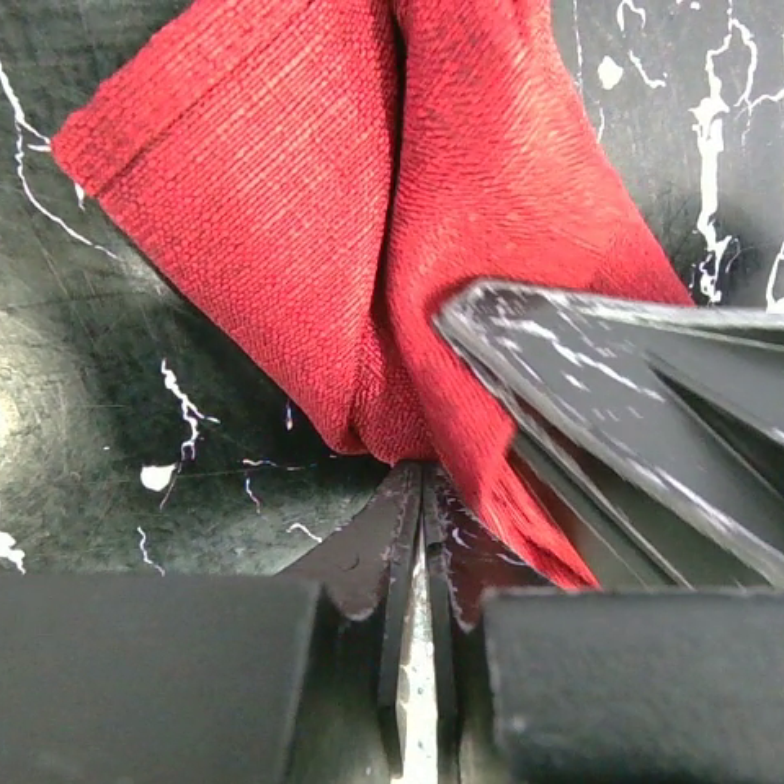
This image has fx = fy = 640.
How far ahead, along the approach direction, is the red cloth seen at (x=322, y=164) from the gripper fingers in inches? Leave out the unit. 1
